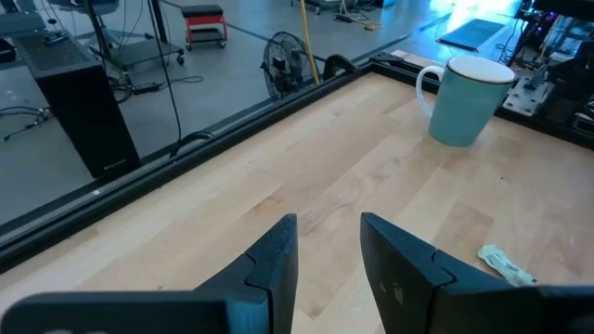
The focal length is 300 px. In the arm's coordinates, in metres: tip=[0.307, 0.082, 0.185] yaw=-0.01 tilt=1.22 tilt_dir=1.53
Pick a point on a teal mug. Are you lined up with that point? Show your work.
Teal mug: pixel (475, 78)
Spot straight below the gripper: below the image
Error right in the image: about 0.243 m
Error up in the image: about 0.333 m
Image right, in the arm's axes = (cos(yaw), sin(yaw)) = (cos(-0.01), sin(-0.01)) = (1.000, -0.010)
Image up, in the arm's axes = (-sin(yaw), cos(yaw)) = (0.010, 1.000)
Move = error right * image right + error up * image up = 0.243 * (1.000, -0.010) + 0.333 * (0.010, 1.000) = (0.246, 0.331) m
Goal = tip + move = (0.307, 0.082) + (0.246, 0.331) = (0.553, 0.413) m
Distance to move = sqrt(0.246^2 + 0.331^2) = 0.412 m
Lined up (within 0.02 m)? 0.412 >= 0.02, so no
